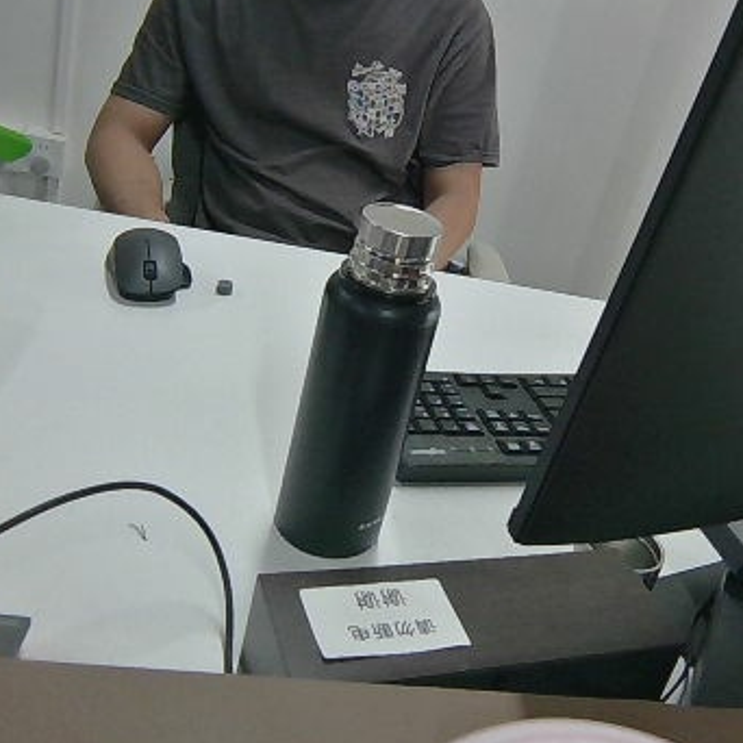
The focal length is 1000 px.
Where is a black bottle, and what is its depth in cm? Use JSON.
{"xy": [381, 309], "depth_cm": 57.2}
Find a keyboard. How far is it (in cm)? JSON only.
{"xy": [481, 424], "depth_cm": 80.5}
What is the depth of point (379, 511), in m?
0.651
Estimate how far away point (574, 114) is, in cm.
233.4
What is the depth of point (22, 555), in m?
0.585
